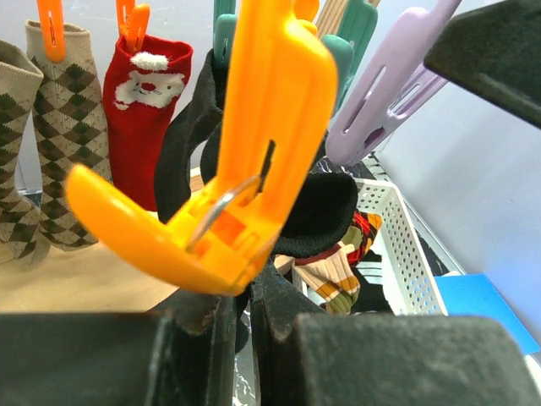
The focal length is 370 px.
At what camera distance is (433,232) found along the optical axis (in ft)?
2.769

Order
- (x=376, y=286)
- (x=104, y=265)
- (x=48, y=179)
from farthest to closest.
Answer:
(x=376, y=286) → (x=104, y=265) → (x=48, y=179)

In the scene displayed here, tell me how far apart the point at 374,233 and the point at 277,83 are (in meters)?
0.636

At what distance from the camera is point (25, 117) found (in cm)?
30.3

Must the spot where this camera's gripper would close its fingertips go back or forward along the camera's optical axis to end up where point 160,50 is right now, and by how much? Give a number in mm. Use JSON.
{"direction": "forward", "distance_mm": 145}

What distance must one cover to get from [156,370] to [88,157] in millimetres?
361

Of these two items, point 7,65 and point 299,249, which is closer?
point 299,249

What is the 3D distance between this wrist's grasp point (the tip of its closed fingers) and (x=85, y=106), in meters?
0.254

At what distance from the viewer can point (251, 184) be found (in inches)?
2.88

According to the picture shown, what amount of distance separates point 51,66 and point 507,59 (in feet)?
1.051

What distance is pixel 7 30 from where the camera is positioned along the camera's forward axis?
412mm

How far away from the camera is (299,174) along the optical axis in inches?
2.78

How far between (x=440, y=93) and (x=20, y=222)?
797 mm

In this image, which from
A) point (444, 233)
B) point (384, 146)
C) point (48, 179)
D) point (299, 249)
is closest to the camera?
point (299, 249)

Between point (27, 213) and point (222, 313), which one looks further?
point (27, 213)

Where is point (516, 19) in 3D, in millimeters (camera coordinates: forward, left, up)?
(82, -53, 39)

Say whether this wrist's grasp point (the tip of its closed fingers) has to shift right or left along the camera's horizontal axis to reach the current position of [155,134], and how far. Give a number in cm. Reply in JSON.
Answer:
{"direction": "left", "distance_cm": 9.7}

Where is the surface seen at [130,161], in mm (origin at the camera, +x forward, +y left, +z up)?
(359, 141, 41)

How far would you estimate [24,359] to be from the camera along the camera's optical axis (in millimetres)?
29

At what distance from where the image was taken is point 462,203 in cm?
78.6

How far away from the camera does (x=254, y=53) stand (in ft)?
0.201

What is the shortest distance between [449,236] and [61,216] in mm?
762

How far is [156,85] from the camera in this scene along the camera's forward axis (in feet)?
0.991

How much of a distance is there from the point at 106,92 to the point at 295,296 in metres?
0.301

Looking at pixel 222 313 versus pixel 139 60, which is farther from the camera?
pixel 139 60

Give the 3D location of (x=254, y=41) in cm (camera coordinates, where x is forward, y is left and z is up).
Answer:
(6.0, 0.3, 2.7)

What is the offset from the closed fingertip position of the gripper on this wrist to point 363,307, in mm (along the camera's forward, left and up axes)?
(448, -160, -149)
